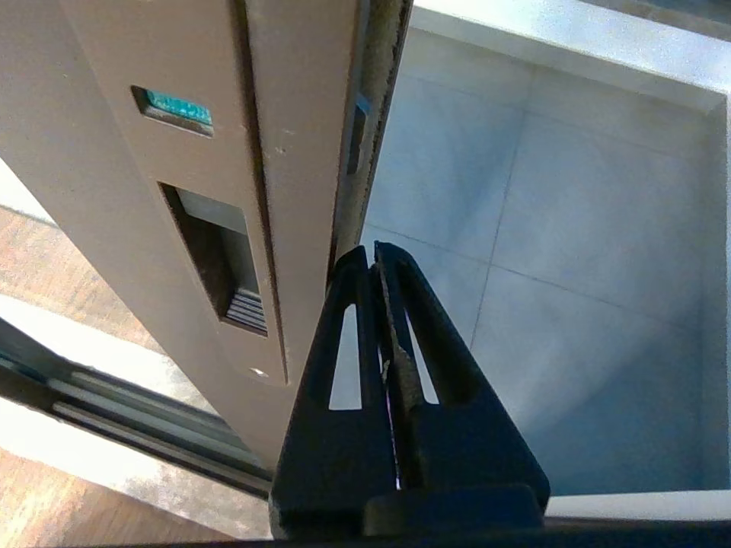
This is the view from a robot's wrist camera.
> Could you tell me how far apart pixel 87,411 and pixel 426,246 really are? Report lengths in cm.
about 98 centimeters
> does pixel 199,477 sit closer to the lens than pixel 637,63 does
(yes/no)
yes
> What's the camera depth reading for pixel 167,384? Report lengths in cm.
about 113 centimeters
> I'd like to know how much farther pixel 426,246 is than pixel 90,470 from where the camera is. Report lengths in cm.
about 38 centimeters
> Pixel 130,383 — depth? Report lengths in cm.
about 113 centimeters
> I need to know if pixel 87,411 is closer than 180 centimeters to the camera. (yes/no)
yes
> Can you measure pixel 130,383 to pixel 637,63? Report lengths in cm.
about 181 centimeters
